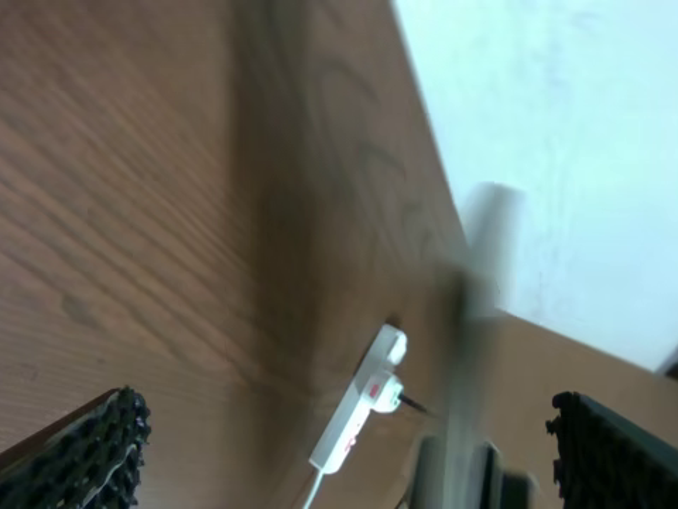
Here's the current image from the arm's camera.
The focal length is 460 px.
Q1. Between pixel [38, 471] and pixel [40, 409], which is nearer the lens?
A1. Pixel [38, 471]

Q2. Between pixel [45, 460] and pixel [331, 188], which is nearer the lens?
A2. Pixel [45, 460]

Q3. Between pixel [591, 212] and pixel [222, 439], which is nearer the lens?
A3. Pixel [222, 439]

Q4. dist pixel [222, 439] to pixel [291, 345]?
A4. 0.107 metres

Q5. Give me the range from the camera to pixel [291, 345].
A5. 0.470 metres

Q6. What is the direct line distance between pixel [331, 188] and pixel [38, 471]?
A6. 0.376 metres

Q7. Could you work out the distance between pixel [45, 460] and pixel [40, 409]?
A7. 0.254 metres

